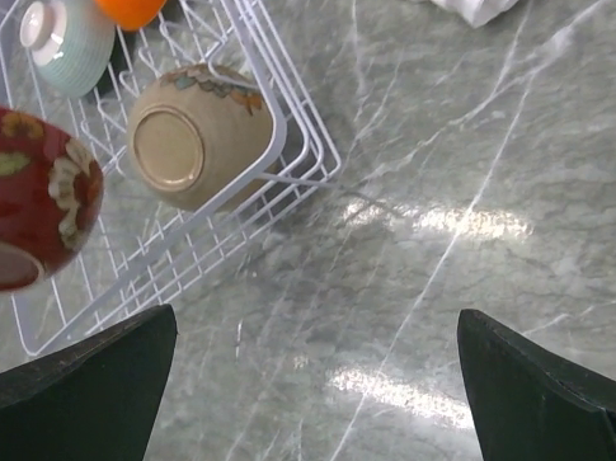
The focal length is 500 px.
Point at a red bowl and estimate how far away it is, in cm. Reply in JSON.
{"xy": [9, 189], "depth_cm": 24.0}
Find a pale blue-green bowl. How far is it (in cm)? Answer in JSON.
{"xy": [69, 37], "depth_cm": 50.6}
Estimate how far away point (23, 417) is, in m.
0.079
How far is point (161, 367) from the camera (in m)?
0.141
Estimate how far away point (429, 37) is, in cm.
35.4
